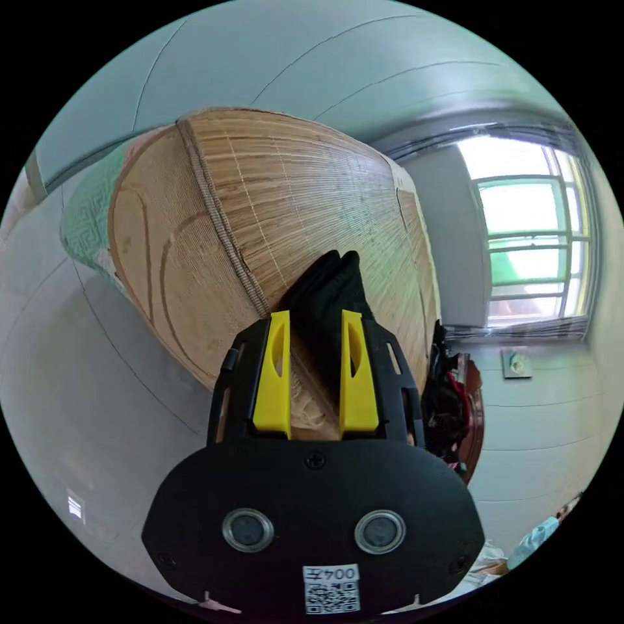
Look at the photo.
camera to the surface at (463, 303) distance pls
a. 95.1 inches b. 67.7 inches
a
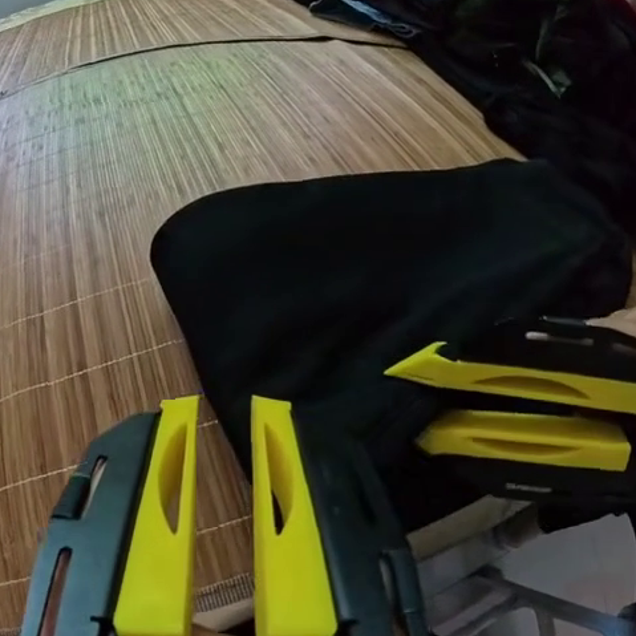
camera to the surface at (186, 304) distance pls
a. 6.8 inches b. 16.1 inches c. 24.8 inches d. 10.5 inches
d
